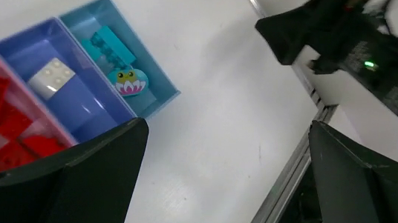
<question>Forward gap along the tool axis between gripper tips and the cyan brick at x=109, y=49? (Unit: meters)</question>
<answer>0.226m</answer>
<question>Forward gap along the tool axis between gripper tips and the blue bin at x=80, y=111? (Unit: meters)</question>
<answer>0.153m</answer>
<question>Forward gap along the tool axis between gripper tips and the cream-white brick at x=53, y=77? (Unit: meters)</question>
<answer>0.167m</answer>
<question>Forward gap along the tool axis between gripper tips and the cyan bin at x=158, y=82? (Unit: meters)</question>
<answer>0.208m</answer>
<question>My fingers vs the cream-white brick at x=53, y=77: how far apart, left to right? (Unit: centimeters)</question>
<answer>left by 22.9cm</answer>
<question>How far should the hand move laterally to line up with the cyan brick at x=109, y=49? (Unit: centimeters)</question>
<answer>left by 17.5cm</answer>
